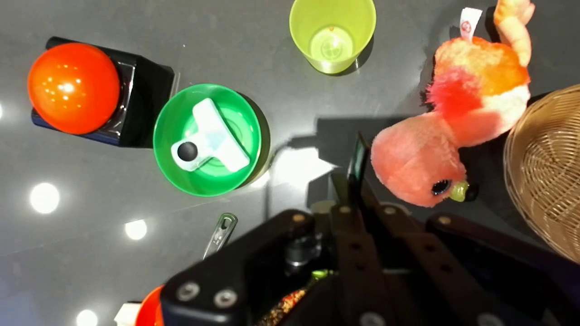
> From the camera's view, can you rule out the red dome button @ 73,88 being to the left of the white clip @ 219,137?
no
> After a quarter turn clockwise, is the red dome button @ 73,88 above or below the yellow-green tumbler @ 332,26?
above
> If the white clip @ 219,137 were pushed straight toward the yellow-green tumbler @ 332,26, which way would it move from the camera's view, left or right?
right
